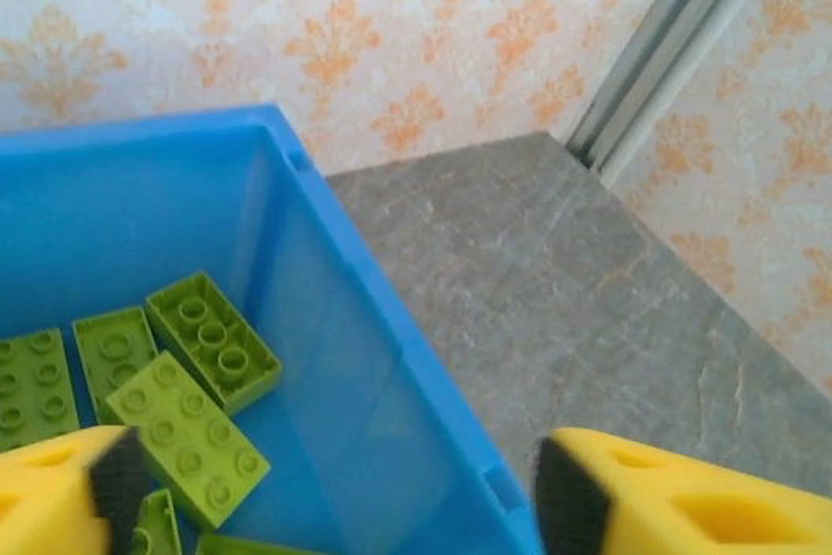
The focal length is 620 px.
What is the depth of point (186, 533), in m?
0.234
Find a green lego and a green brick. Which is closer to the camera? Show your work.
Green lego: pixel (194, 320), depth ≈ 28.1 cm
Green brick: pixel (202, 456), depth ≈ 23.4 cm
Compare the depths: 23.4 < 28.1
Closer to the camera: green brick
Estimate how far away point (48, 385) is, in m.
0.257
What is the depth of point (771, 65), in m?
0.416
